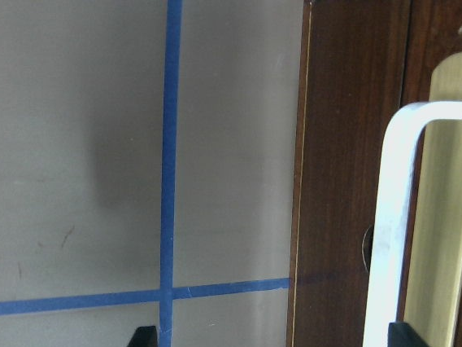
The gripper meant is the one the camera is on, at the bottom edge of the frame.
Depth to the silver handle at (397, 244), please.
16.3 centimeters.
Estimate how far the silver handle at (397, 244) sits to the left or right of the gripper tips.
Right: 5.5 centimeters.
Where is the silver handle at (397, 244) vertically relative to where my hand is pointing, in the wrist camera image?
Up: 3.6 centimeters.
